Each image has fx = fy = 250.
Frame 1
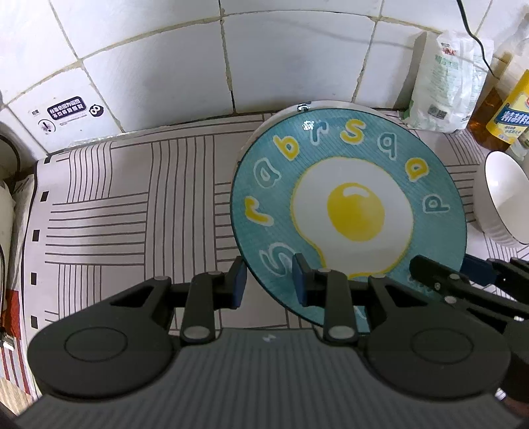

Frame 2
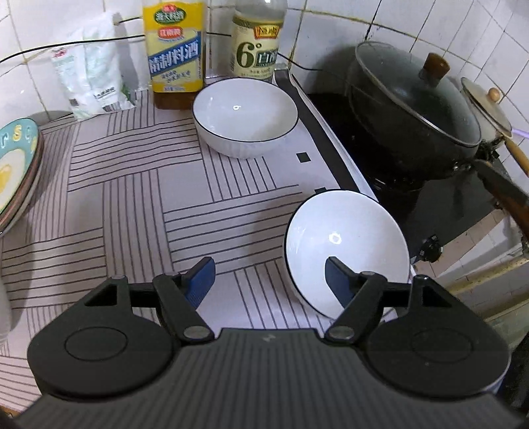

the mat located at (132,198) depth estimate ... 243 millimeters
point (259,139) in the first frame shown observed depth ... 191 millimeters
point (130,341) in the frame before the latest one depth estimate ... 51 millimeters
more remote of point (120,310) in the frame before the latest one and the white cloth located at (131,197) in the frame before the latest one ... the white cloth located at (131,197) in the frame before the latest one
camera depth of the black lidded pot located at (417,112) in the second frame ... 239 millimeters
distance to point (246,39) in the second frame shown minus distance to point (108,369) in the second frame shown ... 214 millimeters
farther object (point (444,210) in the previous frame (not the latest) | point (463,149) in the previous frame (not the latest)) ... point (463,149) in the previous frame (not the latest)
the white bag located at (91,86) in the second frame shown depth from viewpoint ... 240 millimeters
